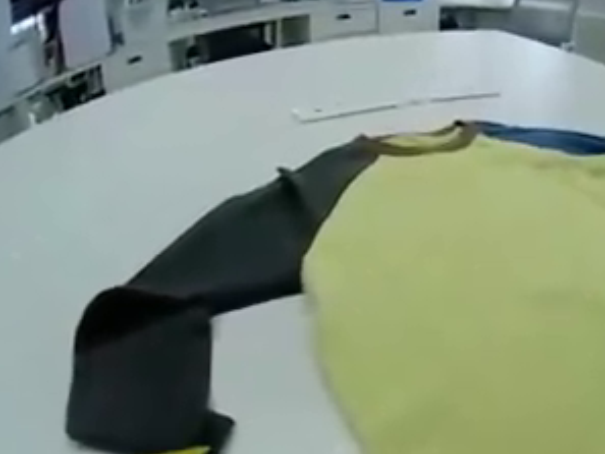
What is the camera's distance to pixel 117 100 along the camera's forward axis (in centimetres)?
91.6

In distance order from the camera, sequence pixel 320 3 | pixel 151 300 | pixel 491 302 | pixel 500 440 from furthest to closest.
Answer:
pixel 320 3 > pixel 151 300 > pixel 491 302 > pixel 500 440

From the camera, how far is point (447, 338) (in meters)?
0.216

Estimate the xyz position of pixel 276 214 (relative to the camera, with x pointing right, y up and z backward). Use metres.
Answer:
(-0.021, 0.010, -0.345)

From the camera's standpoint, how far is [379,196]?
0.349 m

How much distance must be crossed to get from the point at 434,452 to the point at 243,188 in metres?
0.302

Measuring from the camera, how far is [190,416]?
20.2cm

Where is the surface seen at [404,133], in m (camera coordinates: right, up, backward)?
(0.105, 0.102, -0.453)

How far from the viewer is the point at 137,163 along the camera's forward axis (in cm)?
52.8

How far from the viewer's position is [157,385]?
0.734ft

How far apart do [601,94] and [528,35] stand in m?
2.185

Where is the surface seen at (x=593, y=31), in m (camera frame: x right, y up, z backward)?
(2.284, 1.805, -2.839)

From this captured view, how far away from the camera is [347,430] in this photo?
186 millimetres

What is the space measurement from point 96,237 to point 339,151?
25.5cm

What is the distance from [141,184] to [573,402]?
0.456 m

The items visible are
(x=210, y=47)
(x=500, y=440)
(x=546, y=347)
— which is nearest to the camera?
(x=500, y=440)

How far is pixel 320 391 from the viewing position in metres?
0.208

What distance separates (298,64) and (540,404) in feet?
2.674

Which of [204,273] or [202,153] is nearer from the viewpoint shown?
[204,273]

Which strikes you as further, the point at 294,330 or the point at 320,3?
the point at 320,3

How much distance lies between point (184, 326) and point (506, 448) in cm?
19.4

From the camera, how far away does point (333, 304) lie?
0.253 m
